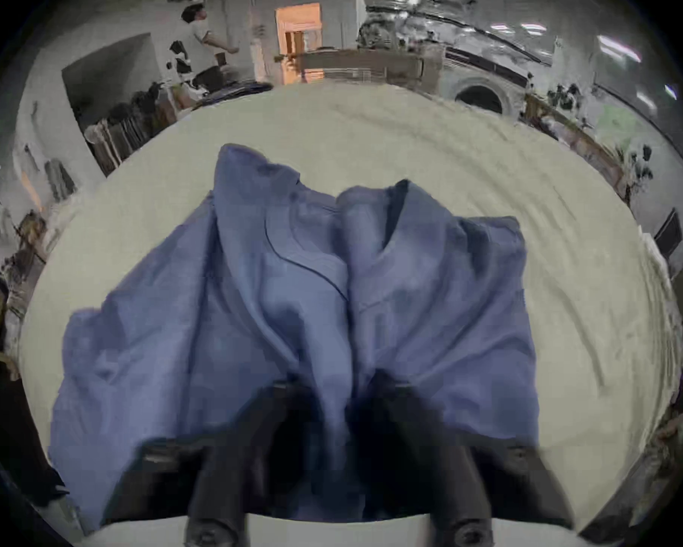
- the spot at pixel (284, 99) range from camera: 419 millimetres
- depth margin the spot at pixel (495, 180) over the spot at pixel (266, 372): 93 millimetres
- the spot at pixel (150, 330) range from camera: 126 millimetres
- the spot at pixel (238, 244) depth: 151 millimetres
